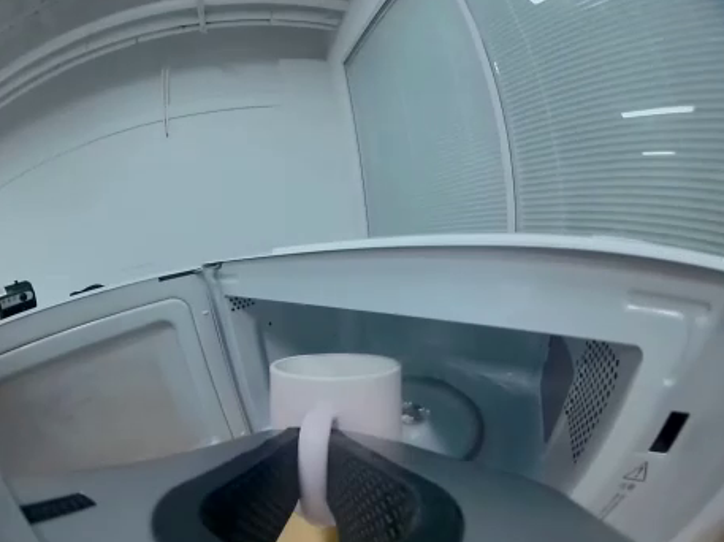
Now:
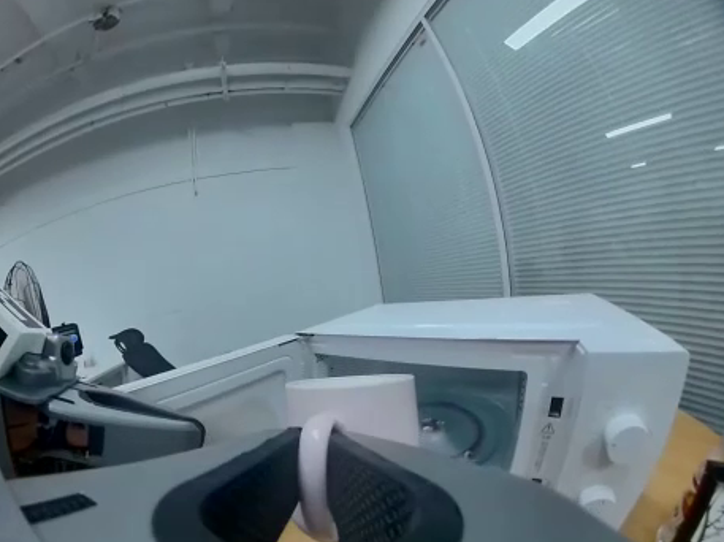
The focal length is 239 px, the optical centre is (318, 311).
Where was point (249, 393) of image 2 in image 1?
[116, 355]
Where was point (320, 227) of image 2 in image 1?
[304, 173]
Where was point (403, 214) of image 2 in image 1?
[395, 159]
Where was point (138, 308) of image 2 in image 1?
[101, 262]
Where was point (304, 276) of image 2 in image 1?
[284, 226]
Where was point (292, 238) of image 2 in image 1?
[271, 184]
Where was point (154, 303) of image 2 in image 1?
[120, 256]
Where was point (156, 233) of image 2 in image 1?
[122, 180]
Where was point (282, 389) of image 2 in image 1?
[175, 350]
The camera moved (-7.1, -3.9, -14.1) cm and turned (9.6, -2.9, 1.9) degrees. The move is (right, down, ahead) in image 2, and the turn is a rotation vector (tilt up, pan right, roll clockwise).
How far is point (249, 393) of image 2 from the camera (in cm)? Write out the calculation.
Same point in image 1: (116, 355)
Lens distortion: too large to triangulate
Depth by eye ~ 31.0 cm
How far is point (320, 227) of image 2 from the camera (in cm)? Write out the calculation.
Same point in image 1: (304, 173)
Lens distortion: too large to triangulate
Depth by eye ~ 197.0 cm
